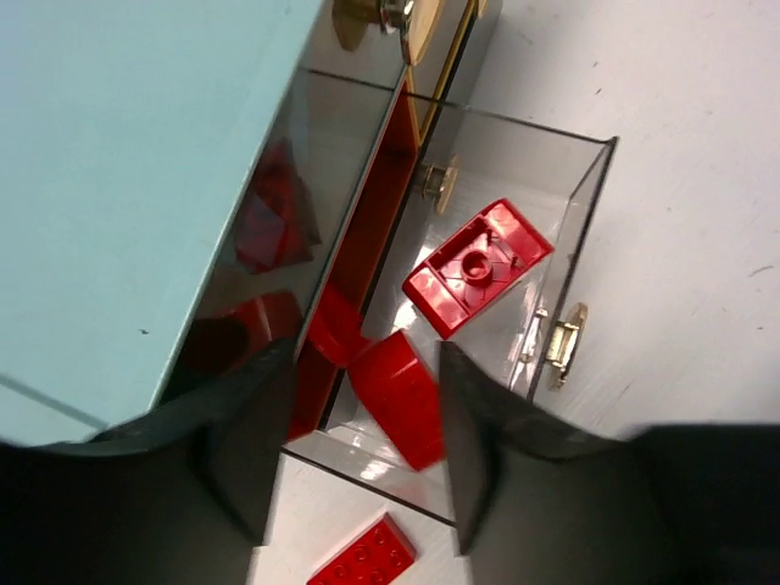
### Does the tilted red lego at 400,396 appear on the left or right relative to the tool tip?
Looks like right.

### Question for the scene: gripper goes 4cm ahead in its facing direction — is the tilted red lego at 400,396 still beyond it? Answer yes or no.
No.

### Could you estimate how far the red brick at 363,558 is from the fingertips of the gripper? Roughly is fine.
Around 20cm to the red brick at 363,558.

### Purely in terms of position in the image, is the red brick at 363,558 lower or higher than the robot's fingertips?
In the image, the red brick at 363,558 appears lower than the robot's fingertips.

